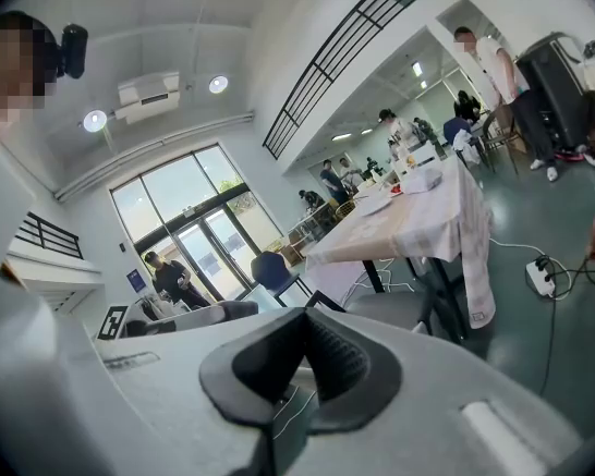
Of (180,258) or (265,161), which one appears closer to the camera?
(180,258)

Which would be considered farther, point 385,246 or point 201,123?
point 201,123

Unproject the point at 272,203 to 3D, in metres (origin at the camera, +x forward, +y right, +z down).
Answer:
(4.772, -0.733, -1.027)

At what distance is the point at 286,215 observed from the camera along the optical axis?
486.0cm

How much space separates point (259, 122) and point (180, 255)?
470.1 cm

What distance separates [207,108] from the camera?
3.925 metres

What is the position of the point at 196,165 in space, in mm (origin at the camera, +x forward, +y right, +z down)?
(4188, -3009, -2101)

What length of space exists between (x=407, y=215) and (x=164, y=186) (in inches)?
206.62

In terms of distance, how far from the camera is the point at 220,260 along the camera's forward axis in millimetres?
4065

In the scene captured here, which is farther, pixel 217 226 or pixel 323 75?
pixel 217 226

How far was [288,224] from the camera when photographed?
4814mm

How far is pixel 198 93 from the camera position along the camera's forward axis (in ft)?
10.693

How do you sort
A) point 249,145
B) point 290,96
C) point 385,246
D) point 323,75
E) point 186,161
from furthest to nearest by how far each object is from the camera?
point 249,145 > point 186,161 > point 290,96 > point 323,75 > point 385,246

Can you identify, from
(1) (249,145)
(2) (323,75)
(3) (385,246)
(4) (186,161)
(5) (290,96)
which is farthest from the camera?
(1) (249,145)

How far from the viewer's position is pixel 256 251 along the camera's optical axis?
4475 mm

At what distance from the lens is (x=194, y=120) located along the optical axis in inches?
145.14

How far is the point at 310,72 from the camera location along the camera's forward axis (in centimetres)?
279.5

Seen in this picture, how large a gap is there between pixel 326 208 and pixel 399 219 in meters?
3.783

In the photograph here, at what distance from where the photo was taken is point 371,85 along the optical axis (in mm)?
2575

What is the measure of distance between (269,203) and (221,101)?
3.772 meters

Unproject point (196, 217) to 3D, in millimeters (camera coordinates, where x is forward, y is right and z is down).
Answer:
(3947, -2648, -508)

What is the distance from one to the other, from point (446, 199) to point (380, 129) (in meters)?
5.807

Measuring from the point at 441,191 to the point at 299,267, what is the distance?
3.264 meters
